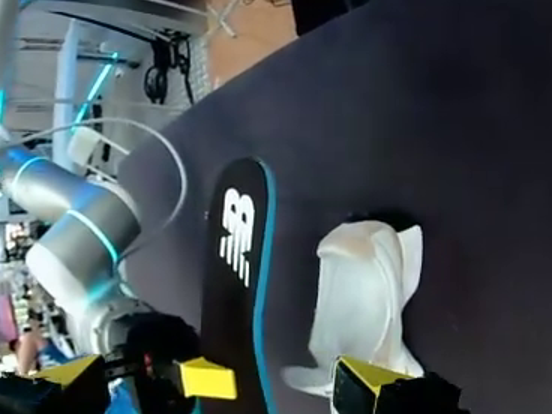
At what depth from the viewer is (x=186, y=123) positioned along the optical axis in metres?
0.648

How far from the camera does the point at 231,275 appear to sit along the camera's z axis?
0.645 feet

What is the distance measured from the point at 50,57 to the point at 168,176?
3.515 meters

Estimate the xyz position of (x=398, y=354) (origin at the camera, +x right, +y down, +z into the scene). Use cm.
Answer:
(12.7, 14.0, 27.5)

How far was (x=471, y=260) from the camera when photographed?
0.287 metres

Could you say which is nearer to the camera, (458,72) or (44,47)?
(458,72)

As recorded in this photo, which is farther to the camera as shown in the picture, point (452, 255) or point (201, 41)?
point (201, 41)

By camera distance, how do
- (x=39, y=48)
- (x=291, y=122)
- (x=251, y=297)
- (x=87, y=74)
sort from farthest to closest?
(x=87, y=74) → (x=39, y=48) → (x=291, y=122) → (x=251, y=297)

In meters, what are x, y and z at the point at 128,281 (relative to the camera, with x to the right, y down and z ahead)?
(-0.477, 0.238, 0.931)

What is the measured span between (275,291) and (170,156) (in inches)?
16.20

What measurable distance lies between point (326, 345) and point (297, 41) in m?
0.413

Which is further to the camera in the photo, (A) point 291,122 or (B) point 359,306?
(A) point 291,122

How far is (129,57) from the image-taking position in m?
2.677

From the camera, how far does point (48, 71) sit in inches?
115.75

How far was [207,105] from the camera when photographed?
0.594 meters

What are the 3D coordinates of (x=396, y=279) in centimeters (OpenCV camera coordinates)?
(11.4, 6.4, 27.6)

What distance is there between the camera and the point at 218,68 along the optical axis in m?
1.818

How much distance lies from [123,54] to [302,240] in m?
3.048

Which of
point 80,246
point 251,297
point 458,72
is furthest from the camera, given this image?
point 80,246

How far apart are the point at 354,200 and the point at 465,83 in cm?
20.1

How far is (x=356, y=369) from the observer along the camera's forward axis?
90mm

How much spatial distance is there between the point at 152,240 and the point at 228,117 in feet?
1.358

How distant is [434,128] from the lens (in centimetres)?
31.5
